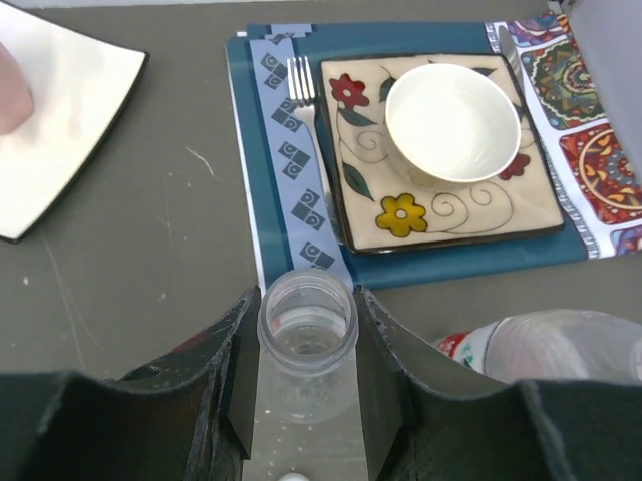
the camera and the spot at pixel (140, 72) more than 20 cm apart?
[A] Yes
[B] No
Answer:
A
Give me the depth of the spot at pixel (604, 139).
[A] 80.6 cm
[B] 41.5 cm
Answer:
B
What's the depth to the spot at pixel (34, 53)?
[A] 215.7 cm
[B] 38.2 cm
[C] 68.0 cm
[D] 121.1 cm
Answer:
B
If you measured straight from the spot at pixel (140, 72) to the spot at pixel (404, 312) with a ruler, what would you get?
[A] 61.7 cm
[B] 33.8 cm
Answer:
B
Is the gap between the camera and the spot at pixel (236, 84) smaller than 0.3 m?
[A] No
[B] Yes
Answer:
A
